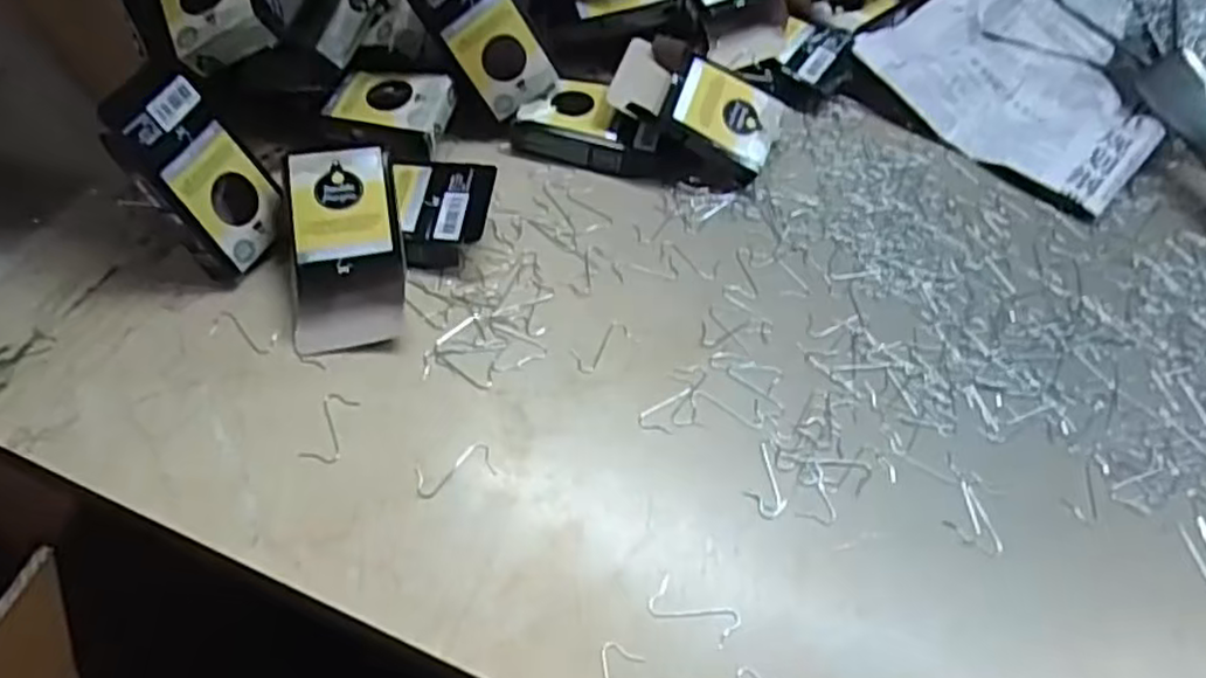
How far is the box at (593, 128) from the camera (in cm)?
48.4
